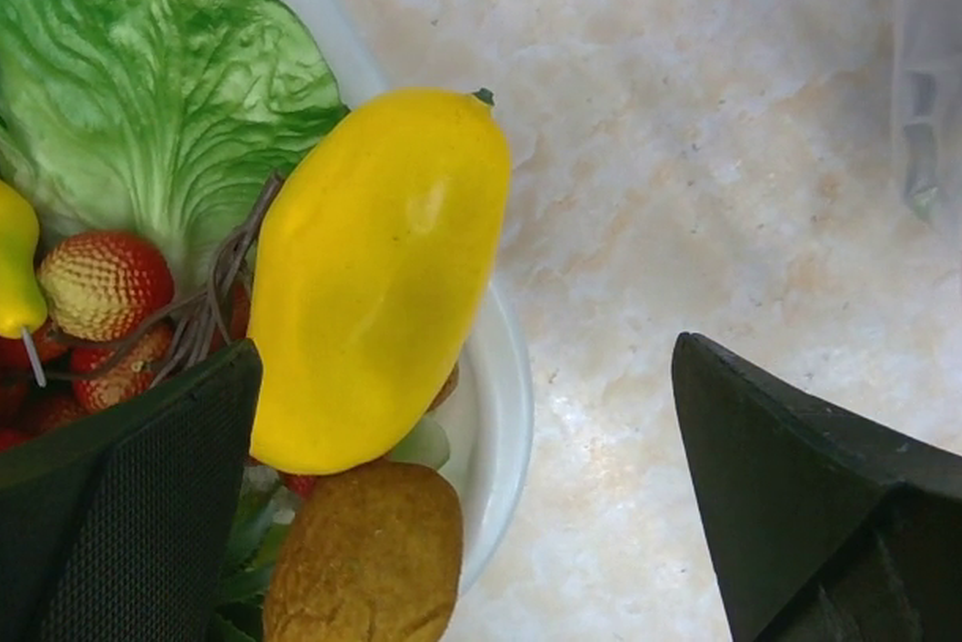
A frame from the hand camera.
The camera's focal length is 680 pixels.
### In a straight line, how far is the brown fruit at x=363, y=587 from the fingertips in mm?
About 79 millimeters from the brown fruit at x=363, y=587.

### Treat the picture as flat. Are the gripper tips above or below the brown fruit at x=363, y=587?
The gripper tips appear above the brown fruit at x=363, y=587 in the picture.

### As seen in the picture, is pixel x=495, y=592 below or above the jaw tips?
Pixel x=495, y=592 appears below the jaw tips in the picture.

